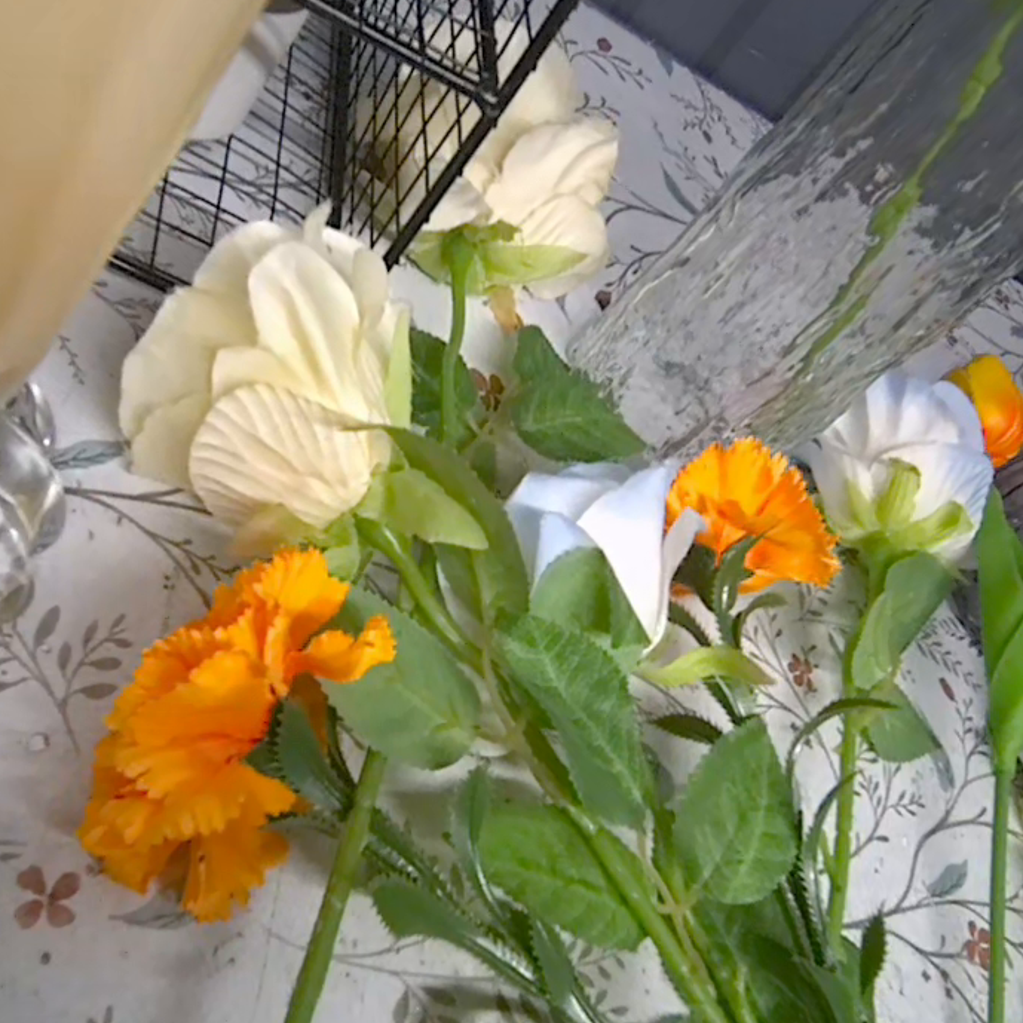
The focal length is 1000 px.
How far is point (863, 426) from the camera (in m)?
0.36
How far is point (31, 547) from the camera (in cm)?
21.4
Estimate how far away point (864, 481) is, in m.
0.36
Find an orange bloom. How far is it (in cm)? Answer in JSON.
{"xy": [741, 484], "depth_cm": 29.9}
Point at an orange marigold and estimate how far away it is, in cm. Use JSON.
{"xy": [186, 801], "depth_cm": 17.8}
